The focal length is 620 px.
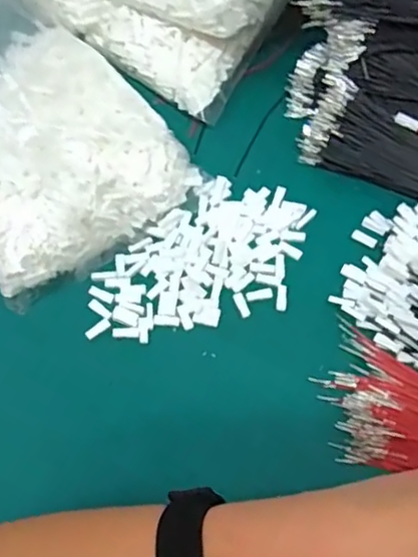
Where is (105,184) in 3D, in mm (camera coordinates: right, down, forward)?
(-77, -68, 472)

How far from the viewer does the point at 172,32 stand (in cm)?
53.1

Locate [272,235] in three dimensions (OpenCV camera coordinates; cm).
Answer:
(4.9, -3.1, 49.6)

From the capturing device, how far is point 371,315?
1.504 feet

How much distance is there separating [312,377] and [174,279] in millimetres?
127

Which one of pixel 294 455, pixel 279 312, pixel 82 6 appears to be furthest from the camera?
pixel 82 6

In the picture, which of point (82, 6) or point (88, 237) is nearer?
point (88, 237)

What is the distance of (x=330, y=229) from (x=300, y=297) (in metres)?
0.063

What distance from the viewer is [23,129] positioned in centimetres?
46.4

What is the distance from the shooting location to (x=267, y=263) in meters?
0.485

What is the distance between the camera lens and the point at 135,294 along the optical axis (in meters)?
0.470

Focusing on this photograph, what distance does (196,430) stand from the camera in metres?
0.437

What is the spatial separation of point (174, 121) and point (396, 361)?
0.900ft

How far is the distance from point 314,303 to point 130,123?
0.653ft

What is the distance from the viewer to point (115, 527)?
11.00 inches

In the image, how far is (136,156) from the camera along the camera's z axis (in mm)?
489

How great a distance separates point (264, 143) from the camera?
54.5 cm

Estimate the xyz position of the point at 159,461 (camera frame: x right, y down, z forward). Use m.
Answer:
(-0.035, 0.132, 0.432)

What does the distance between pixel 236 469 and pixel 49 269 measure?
0.646ft

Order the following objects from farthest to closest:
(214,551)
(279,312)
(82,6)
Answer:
(82,6) → (279,312) → (214,551)

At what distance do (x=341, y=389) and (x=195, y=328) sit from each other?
114mm

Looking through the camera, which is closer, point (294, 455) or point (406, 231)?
point (294, 455)
